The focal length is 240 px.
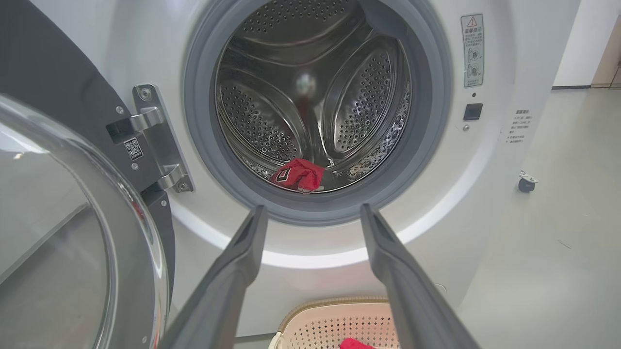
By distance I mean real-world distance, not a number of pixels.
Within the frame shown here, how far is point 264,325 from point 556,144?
5.422 feet

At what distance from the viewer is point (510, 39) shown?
236 millimetres

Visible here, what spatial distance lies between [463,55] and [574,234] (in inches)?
31.80

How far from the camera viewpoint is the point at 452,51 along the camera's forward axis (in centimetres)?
24.9

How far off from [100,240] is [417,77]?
1.135ft

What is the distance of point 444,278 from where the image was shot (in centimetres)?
40.8

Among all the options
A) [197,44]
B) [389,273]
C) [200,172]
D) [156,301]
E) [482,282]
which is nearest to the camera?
[389,273]

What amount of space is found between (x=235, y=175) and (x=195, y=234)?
99mm

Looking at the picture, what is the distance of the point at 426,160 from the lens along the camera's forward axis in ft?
1.02

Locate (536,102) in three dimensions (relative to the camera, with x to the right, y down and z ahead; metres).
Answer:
(0.266, -0.079, 0.266)

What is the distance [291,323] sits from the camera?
1.218 ft

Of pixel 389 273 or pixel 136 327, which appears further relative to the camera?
pixel 136 327

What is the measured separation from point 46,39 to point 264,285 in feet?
1.22

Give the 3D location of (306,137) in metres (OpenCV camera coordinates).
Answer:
(-0.005, -0.082, 0.615)

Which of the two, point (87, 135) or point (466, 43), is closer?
point (87, 135)

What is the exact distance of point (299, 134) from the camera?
0.61 metres

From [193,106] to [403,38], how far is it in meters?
0.24

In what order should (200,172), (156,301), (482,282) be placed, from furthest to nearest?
(482,282), (200,172), (156,301)

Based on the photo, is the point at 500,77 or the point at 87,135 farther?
the point at 500,77

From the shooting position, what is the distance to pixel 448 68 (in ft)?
0.84

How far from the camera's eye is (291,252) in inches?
14.60

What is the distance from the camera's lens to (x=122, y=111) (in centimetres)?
20.9

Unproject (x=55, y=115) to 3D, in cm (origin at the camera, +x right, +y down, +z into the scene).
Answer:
(-17.2, -3.8, 15.4)
